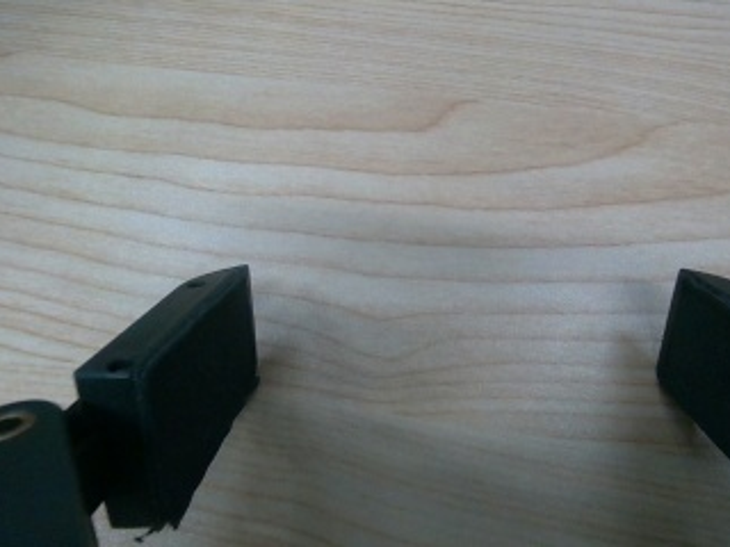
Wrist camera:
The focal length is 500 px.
<question>For this photo, is the spot at (42,267) or the spot at (448,402) closer to the camera? Answer in a sentence.</question>
<answer>Between the spot at (42,267) and the spot at (448,402), the lens is nearest to the spot at (448,402).</answer>
<question>which one is more distant the spot at (548,135) or the spot at (457,486)
Answer in a sentence.</question>
<answer>From the camera's viewpoint, the farther of the spot at (548,135) and the spot at (457,486) is the spot at (548,135).</answer>
<question>So how far is the spot at (457,486) from the spot at (398,361)? Give it in cm. A rough figure will do. Answer in a sentence.</question>
<answer>From the spot at (457,486) to the spot at (398,361) it is 3 cm.</answer>
<question>farther from camera: the spot at (37,103) or the spot at (708,313)? Answer in a sentence.</question>
<answer>For the spot at (37,103) versus the spot at (708,313), the deeper object is the spot at (37,103).</answer>
<question>Measure how far the spot at (37,103) and the spot at (448,402) are from each other. Give it in cm. A rough figure will do. Answer in a sentence.</question>
<answer>The distance from the spot at (37,103) to the spot at (448,402) is 14 cm.</answer>
<question>distance camera the spot at (398,361)
Give it in cm. A rough figure will do. Answer in a sentence.</question>
<answer>The spot at (398,361) has a depth from the camera of 10 cm.</answer>
